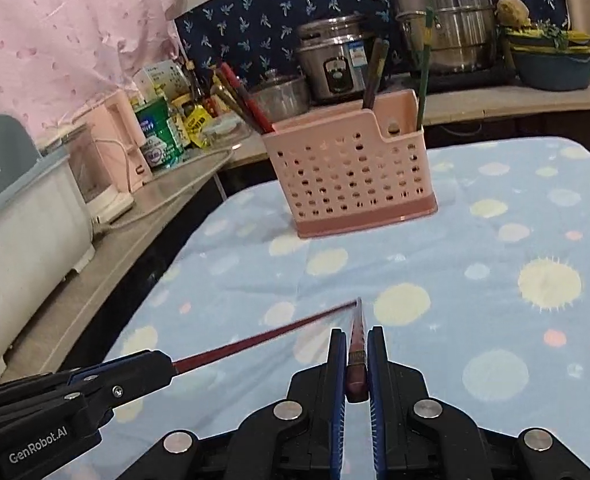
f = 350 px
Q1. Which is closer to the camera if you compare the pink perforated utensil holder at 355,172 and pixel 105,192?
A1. The pink perforated utensil holder at 355,172

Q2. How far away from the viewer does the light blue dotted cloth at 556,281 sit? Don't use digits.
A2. Two hundred fifty millimetres

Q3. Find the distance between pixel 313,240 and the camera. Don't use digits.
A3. Four hundred fifty-nine millimetres

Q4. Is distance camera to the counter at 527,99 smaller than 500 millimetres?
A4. No

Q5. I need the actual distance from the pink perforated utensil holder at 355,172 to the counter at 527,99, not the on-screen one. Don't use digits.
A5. Five hundred thirty-two millimetres

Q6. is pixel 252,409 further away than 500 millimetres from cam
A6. No

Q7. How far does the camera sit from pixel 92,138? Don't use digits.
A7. Six hundred eighty-eight millimetres

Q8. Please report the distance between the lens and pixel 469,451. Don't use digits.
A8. Fifty-four millimetres

